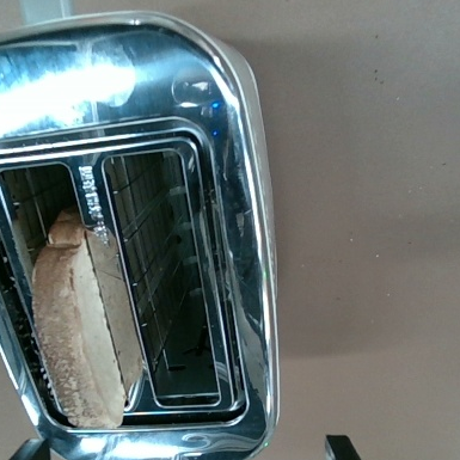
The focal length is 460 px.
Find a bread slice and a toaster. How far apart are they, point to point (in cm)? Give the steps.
Bread slice: at (87, 336), depth ≈ 20.4 cm
Toaster: at (118, 118), depth ≈ 19.5 cm
Offset across the image ≈ 9.4 cm
Depth offset = 20.4 - 19.5 = 0.9 cm
Total distance = √(offset across the image² + depth offset²) = √(9.4² + 0.9²) = 9.4 cm
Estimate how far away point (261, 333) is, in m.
0.235
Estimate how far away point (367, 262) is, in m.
0.408
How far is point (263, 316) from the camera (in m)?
0.232
